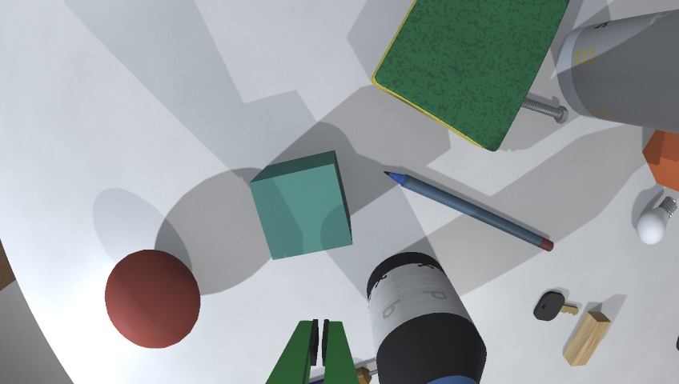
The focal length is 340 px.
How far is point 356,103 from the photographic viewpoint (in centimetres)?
17.2

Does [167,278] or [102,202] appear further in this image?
[102,202]

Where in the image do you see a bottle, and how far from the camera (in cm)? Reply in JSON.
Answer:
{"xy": [421, 325], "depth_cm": 13.0}

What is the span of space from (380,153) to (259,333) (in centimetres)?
14.2

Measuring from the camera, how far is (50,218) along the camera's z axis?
0.19 m

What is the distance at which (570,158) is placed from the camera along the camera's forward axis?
0.587 feet

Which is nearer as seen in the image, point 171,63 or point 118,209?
point 171,63

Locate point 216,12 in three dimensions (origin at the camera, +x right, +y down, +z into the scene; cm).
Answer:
(-6.6, -9.7, 15.7)

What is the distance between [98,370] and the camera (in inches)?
9.09

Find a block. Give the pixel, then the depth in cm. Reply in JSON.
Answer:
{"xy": [303, 206], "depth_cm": 14.7}

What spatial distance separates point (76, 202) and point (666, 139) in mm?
417

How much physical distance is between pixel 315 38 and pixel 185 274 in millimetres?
145

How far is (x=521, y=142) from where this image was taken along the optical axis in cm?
17.7

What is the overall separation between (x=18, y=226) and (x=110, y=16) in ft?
0.62

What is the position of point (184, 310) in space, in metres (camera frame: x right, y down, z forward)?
(-0.082, 0.063, 0.160)

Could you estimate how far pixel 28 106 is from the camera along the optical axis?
0.17 m

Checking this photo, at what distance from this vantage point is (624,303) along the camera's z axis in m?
0.21

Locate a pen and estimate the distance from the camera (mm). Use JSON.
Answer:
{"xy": [470, 210], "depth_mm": 180}

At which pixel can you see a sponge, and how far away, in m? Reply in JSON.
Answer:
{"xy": [469, 62], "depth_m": 0.141}

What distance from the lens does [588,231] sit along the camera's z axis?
0.19 metres

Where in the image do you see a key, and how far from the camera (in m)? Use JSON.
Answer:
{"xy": [552, 306], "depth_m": 0.205}

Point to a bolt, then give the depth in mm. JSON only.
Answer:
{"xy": [547, 110], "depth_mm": 164}
